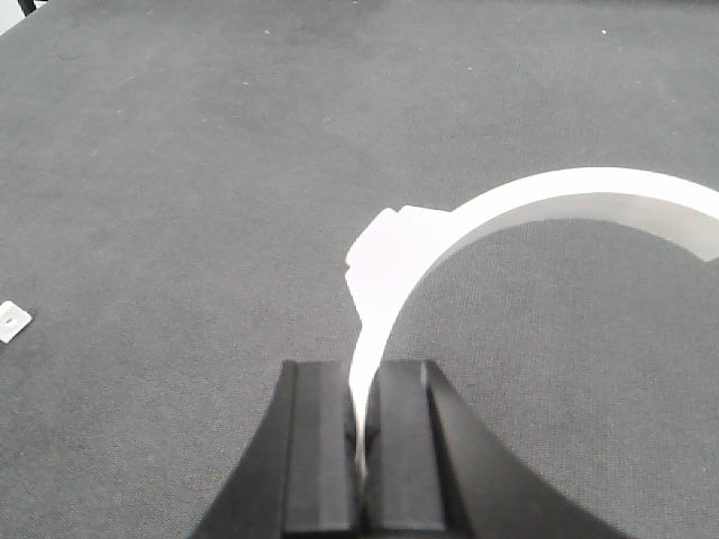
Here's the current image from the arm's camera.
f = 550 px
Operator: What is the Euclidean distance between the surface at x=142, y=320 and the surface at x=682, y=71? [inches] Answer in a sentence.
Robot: The segment joining the surface at x=142, y=320 and the surface at x=682, y=71 has a length of 23.1in.
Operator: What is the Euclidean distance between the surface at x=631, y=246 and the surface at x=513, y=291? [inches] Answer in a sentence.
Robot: The segment joining the surface at x=631, y=246 and the surface at x=513, y=291 has a length of 4.1in.
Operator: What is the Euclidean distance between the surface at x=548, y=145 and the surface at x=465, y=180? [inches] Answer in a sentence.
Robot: The segment joining the surface at x=548, y=145 and the surface at x=465, y=180 has a length of 3.7in.
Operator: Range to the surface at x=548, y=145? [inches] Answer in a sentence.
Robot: The depth of the surface at x=548, y=145 is 20.7in.
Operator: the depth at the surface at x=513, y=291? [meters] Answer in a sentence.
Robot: The depth of the surface at x=513, y=291 is 0.412m.
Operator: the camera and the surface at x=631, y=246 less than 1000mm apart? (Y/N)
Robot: Y
